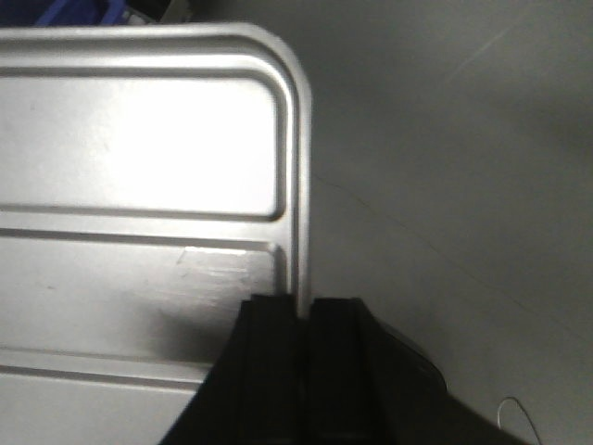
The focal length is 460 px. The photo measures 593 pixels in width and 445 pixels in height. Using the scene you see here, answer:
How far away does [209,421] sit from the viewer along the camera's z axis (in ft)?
0.232

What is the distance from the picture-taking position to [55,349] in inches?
5.40

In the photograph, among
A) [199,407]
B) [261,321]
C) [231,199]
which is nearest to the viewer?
[199,407]

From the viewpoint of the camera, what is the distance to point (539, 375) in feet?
3.137

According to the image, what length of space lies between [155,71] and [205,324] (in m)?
0.069

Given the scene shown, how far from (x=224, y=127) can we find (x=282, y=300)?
46 mm

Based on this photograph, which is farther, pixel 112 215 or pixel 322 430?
pixel 112 215

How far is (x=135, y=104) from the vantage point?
11.9 cm

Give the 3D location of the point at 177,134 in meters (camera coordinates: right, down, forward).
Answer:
(-0.031, -0.019, 0.119)

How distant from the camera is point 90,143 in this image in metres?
0.122

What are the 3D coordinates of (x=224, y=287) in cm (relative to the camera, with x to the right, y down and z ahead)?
(-2.0, 2.2, 12.6)

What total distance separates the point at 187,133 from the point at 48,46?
3.9cm

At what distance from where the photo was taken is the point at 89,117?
120 mm

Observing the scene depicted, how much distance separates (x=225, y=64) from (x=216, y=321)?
0.069m

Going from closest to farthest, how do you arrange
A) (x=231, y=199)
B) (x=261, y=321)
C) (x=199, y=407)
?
(x=199, y=407) → (x=261, y=321) → (x=231, y=199)

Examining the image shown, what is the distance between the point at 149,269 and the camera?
12.7 cm

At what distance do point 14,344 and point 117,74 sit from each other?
8.6 cm

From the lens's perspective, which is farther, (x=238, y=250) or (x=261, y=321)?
(x=238, y=250)

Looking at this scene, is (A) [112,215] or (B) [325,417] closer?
(B) [325,417]

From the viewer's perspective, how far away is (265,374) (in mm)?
83

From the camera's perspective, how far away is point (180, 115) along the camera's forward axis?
11.8cm

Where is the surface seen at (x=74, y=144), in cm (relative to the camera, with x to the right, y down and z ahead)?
(-5.9, -1.7, 12.2)
